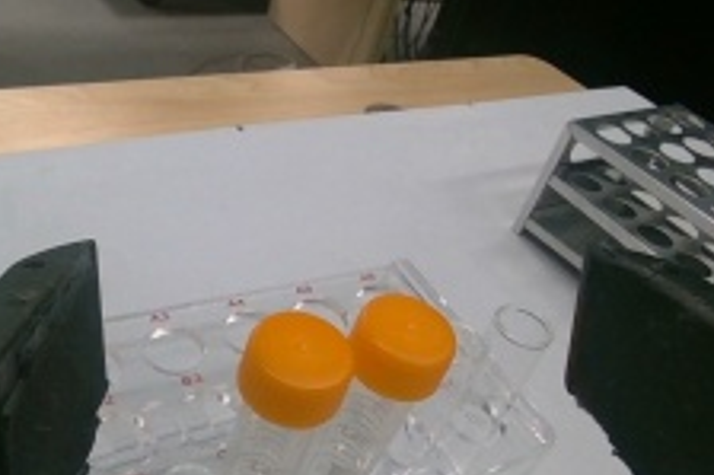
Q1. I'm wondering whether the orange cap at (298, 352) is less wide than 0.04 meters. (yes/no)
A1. yes

